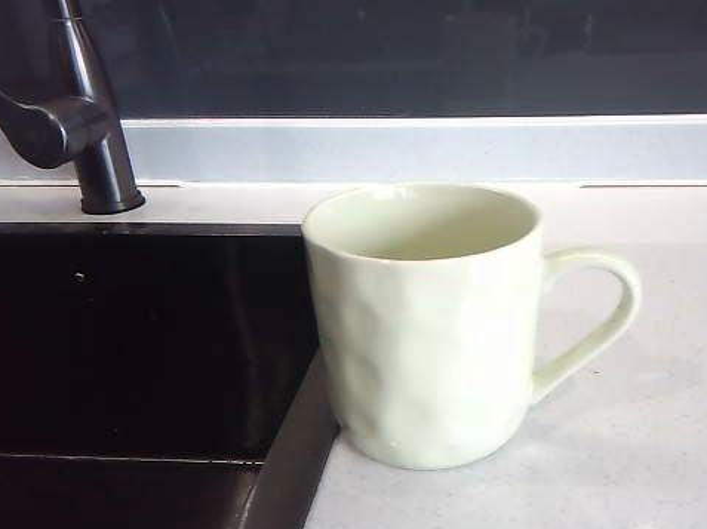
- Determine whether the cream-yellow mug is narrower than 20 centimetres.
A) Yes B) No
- A
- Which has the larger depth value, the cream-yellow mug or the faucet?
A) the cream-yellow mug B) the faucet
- B
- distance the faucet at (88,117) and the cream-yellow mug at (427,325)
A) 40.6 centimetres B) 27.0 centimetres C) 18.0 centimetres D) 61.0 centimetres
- A
